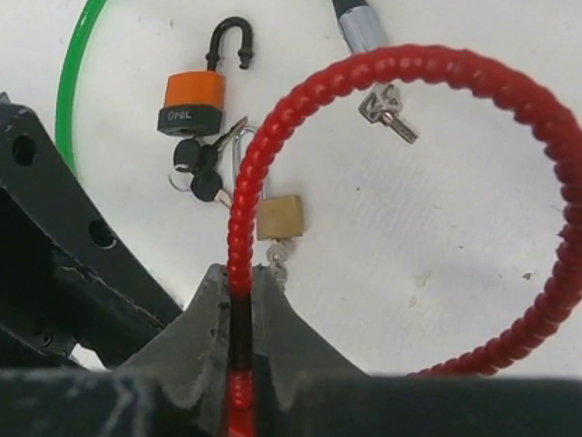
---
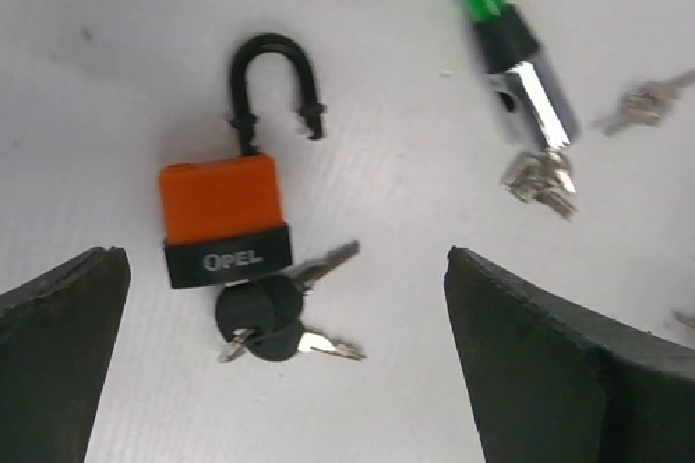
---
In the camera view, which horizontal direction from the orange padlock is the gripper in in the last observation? right
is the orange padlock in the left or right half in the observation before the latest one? left
